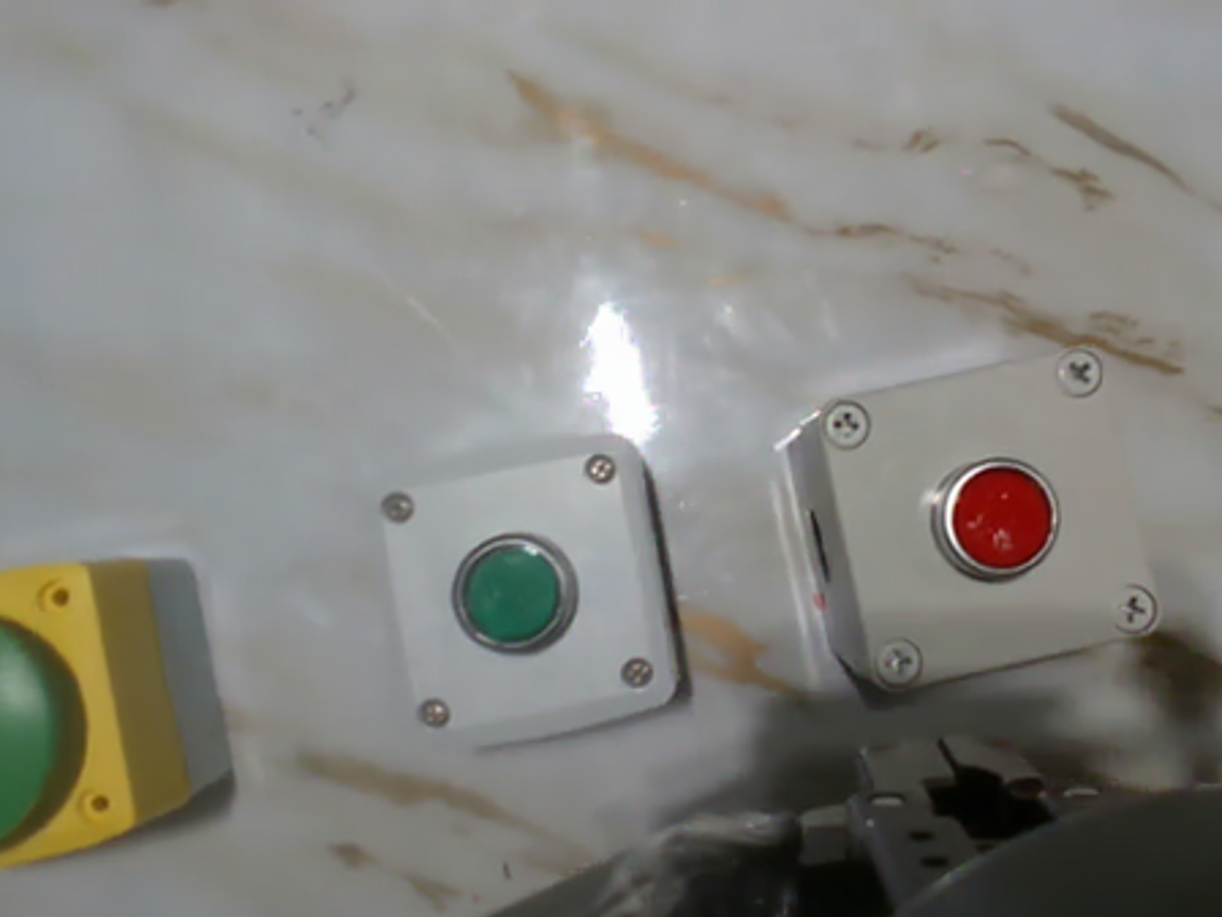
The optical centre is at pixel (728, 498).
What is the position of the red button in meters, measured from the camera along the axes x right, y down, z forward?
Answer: (0.065, 0.002, 0.293)
